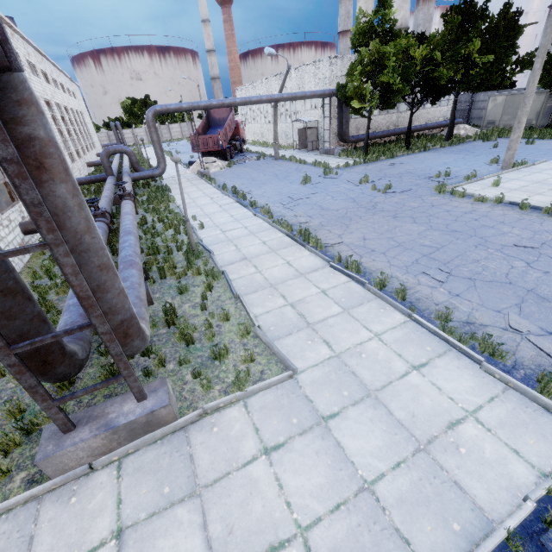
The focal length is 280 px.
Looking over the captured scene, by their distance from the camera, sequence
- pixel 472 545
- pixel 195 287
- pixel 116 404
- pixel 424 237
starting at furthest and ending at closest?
pixel 424 237, pixel 195 287, pixel 116 404, pixel 472 545

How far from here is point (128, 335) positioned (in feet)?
13.5

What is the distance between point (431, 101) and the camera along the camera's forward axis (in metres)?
22.7

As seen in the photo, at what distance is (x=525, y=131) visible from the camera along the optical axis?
84.4ft

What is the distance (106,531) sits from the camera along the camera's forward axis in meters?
3.44

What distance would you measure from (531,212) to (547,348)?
8.12 m

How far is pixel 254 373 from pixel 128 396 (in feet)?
6.98

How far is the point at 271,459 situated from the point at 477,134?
33.8 meters

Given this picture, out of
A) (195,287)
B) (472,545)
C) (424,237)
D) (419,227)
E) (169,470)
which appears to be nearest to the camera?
(472,545)

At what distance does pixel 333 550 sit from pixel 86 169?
38081mm

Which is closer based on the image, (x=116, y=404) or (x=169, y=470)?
(x=169, y=470)

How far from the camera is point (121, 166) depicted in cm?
3256

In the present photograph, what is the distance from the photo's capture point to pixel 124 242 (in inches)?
328

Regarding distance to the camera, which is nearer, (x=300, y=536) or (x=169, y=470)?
(x=300, y=536)

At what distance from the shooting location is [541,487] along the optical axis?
3.28 meters

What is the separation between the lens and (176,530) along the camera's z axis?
11.0ft

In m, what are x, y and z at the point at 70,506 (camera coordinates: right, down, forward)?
(-2.76, 3.10, 3.70)

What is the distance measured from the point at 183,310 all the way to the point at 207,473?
416 centimetres

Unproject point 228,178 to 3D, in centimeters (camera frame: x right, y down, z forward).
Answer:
(-377, -764, 2173)

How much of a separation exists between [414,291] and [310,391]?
4.00 meters

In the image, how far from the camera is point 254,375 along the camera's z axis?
207 inches

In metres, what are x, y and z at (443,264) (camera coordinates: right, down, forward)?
(4.85, -0.34, 7.98)

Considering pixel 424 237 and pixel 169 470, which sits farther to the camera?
pixel 424 237
